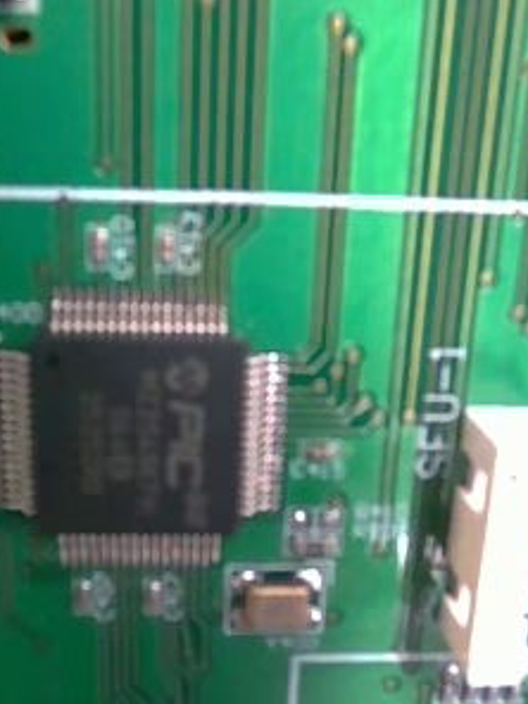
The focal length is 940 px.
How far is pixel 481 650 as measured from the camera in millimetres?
44

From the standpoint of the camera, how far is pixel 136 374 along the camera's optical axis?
1.65 inches

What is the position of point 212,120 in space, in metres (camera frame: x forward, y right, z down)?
(0.040, -0.002, -0.009)

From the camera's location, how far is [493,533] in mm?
43

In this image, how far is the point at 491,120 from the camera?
0.041m

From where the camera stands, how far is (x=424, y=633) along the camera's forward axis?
48mm

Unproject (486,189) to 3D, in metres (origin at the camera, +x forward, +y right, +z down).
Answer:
(0.042, 0.010, -0.007)

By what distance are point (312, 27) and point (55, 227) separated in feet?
0.044

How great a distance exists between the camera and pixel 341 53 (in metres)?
0.040

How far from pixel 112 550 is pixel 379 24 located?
2.6 centimetres

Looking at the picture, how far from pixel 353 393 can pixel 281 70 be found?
14 mm

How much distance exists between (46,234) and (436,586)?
0.026m

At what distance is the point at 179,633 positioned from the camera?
4.6cm

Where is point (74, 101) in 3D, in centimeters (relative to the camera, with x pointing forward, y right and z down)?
(3.9, -0.8, -1.0)

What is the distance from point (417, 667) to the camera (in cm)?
4.8

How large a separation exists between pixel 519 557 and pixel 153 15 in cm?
2.8

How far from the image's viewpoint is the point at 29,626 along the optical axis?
0.149ft
